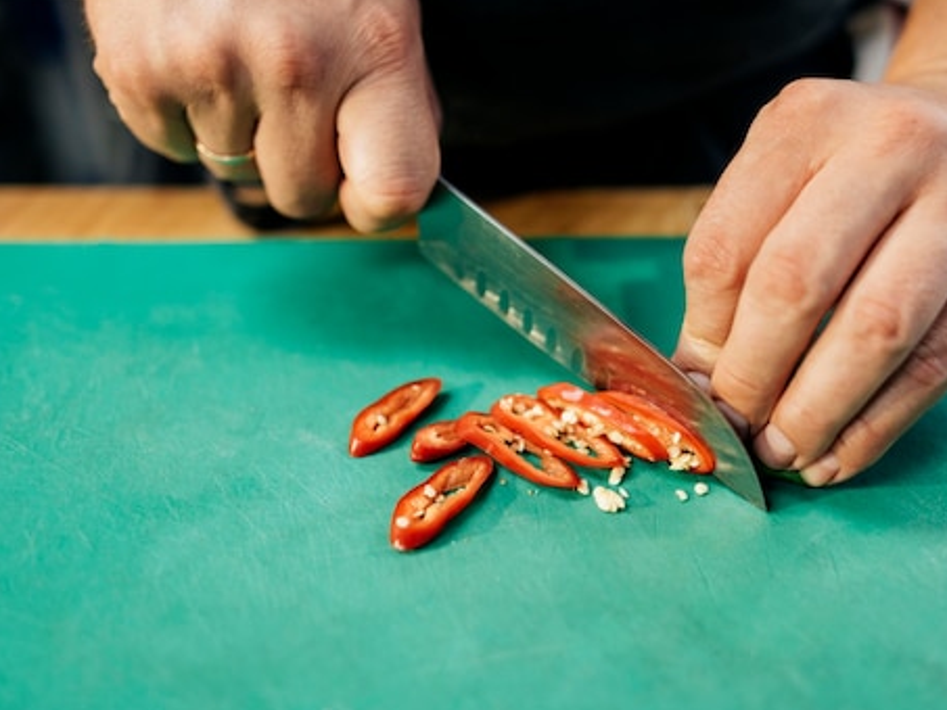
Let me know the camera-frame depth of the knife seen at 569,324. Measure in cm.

47.9 centimeters

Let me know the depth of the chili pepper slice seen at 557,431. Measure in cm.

46.8 centimeters

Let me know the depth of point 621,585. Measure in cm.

42.0 centimeters

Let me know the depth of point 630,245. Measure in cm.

58.5 centimeters

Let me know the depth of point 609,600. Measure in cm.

41.5 centimeters

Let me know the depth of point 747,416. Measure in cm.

43.7 centimeters

